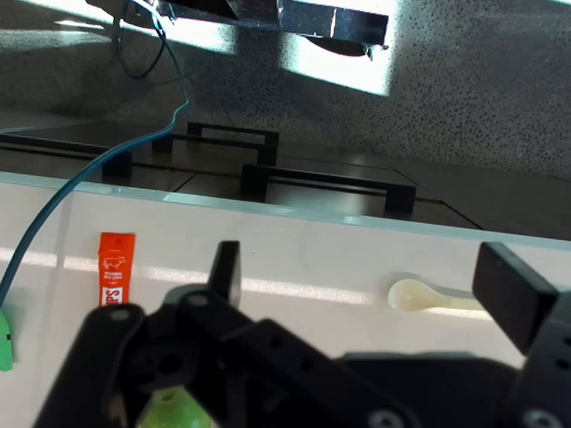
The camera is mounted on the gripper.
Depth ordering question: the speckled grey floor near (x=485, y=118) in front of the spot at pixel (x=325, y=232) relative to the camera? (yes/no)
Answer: No.
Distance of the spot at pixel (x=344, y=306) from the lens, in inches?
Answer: I'd estimate 18 in.
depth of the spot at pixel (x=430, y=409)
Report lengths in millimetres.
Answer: It's 82 mm away.
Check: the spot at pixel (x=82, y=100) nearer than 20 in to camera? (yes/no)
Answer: No.
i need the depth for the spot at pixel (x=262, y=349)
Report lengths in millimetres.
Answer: Maybe 88 mm.
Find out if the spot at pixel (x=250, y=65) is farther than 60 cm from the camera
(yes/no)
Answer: Yes.
